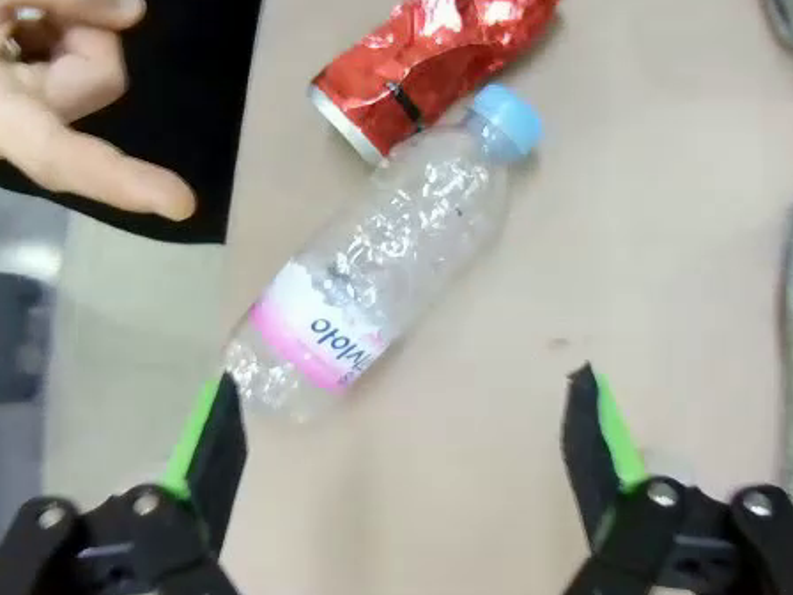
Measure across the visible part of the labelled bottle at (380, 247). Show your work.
Real size ≈ 5.3 cm
Opposite edges: (343, 212), (434, 298)
Size in the image = sqrt((434 - 343)^2 + (298 - 212)^2) = 125 px
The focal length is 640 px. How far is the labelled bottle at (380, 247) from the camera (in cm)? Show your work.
Distance from the camera = focal length * real size / size in the image = 640 * 5.3 / 125 = 27.1 cm
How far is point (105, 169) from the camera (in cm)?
20.9
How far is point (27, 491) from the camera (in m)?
1.450
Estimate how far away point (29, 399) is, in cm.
152.0
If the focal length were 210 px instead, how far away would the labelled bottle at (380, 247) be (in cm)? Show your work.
Distance from the camera = focal length * real size / size in the image = 210 * 5.3 / 125 = 8.9 cm
